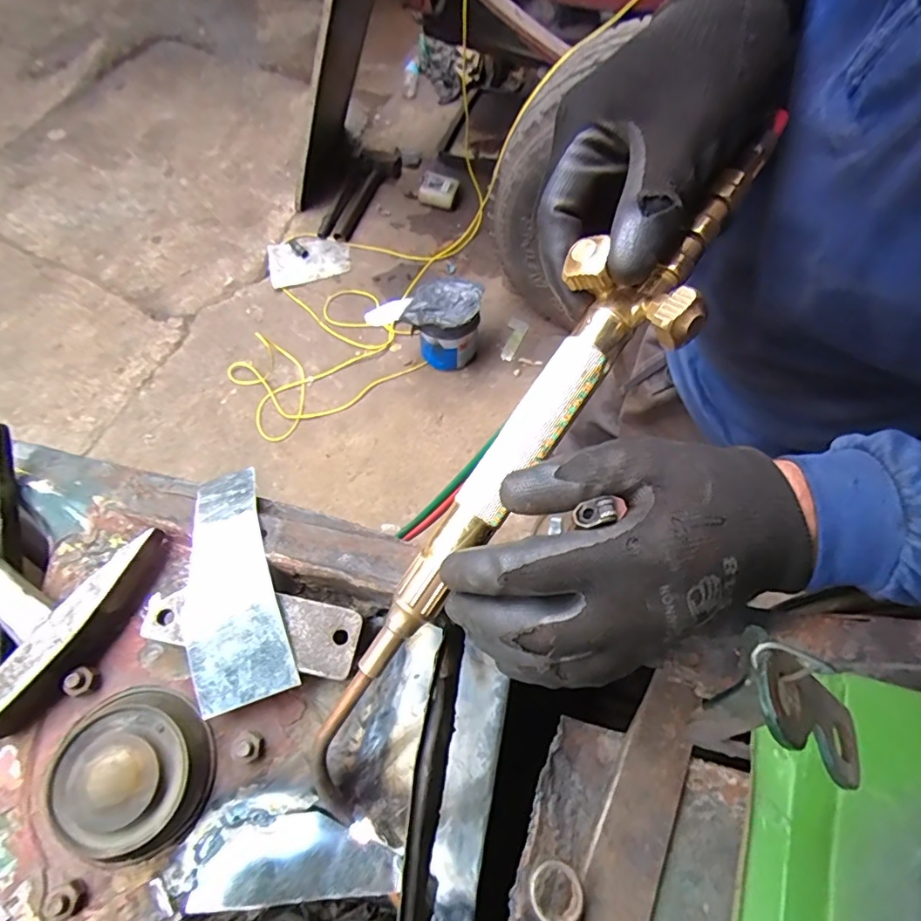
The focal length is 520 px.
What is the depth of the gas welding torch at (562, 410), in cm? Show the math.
Edge pixels: (782, 113), (328, 805)
Actual span ≈ 40.6 cm
Apparent span = √((782 - 328)² + (805 - 113)²) = 828 px
Distance from the camera = focal length × actual span / apparent span = 520 × 40.6 / 828 = 25.5 cm
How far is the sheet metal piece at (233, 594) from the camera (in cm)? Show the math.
Edge pixels: (205, 484), (253, 703)
Actual span ≈ 12.9 cm
Apparent span = √((253 - 205)² + (703 - 484)²) = 224 px
Distance from the camera = focal length × actual span / apparent span = 520 × 12.9 / 224 = 29.9 cm
